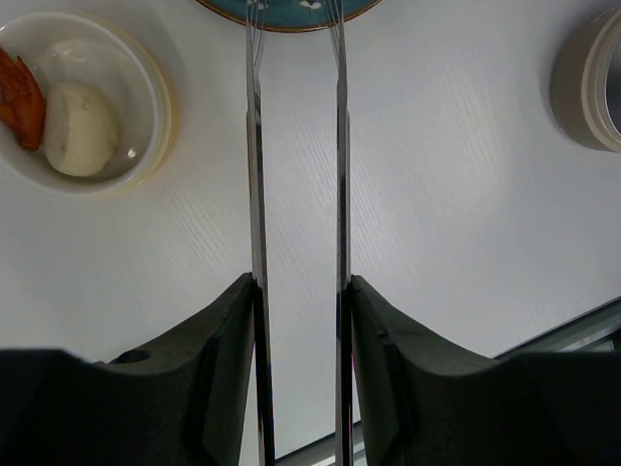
Query: Which is farther away in this picture, the surface at (558, 69) or the round teal plate at (288, 10)?
Result: the surface at (558, 69)
Query: Who's farther from the camera here, the surface at (370, 307) or the surface at (315, 72)?
Result: the surface at (315, 72)
Query: Less than 10 cm between the lens and the surface at (470, 369)? Write 1 for yes and 0 for no.
Result: 1
Query: Along the viewing direction, how far away is the surface at (452, 104)?
Result: 32.2 cm
Query: Report the depth value at the surface at (114, 66).
Result: 27.0 cm
Query: Give me the depth of the surface at (296, 439).
Result: 39.5 cm
Query: How far is the round teal plate at (288, 10) to the surface at (315, 72)?
Result: 4.9 cm
